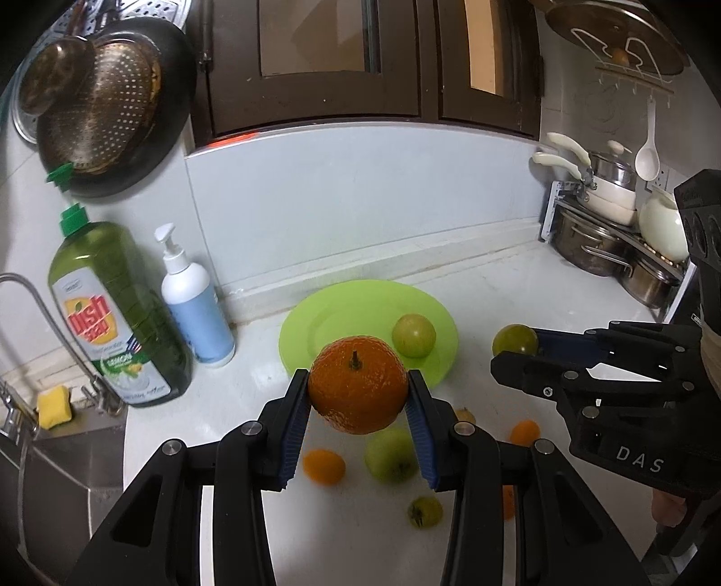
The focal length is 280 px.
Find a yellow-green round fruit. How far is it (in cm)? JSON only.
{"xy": [517, 338], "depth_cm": 13.2}
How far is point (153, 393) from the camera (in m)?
0.253
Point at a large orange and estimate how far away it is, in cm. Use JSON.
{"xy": [356, 381], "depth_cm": 9.3}
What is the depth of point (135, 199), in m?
0.240
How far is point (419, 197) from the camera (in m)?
0.415
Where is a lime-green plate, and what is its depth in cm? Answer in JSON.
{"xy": [351, 308], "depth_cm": 39.8}
